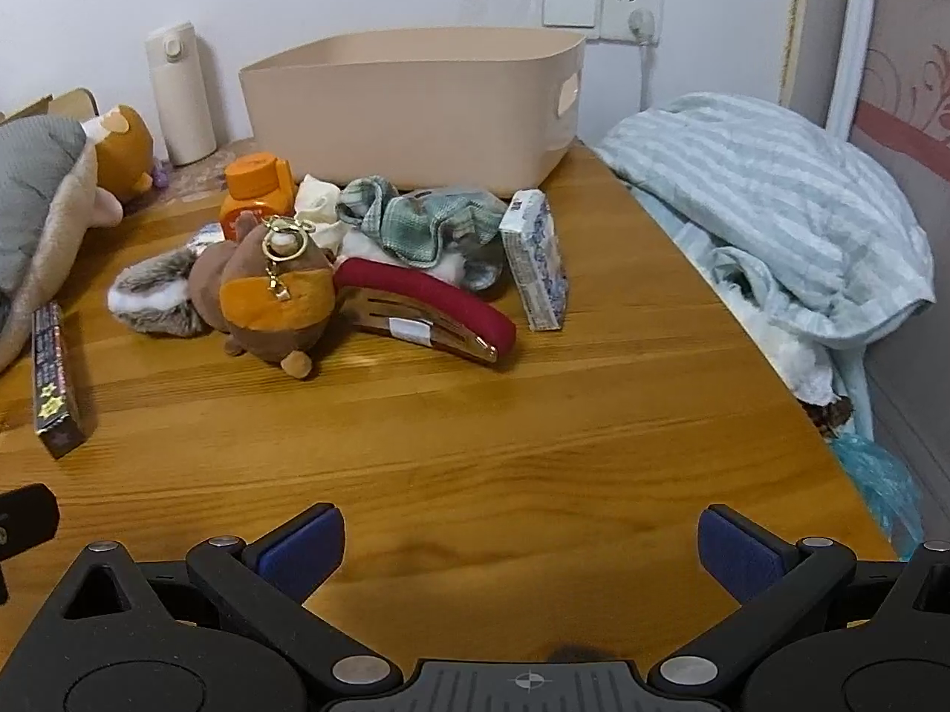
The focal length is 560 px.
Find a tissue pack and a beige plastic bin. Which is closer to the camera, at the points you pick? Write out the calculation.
Tissue pack: pixel (536, 261), depth ≈ 26.9 cm
Beige plastic bin: pixel (414, 105), depth ≈ 36.7 cm
Depths: 26.9 < 36.7
Closer to the camera: tissue pack
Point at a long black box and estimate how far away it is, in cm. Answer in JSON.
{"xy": [53, 380], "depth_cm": 23.5}
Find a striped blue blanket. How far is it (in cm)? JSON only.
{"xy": [770, 209], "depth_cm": 42.2}
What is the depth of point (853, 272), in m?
0.382
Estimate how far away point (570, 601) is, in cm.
18.3
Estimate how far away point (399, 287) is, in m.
0.268
